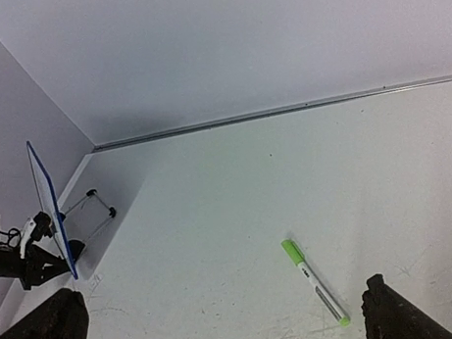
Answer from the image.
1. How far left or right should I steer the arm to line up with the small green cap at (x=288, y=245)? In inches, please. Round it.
3 inches right.
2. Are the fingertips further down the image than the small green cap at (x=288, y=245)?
Yes.
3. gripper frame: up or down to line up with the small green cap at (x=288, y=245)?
Down.
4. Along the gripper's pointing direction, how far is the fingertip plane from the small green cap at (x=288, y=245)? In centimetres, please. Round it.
25 centimetres.
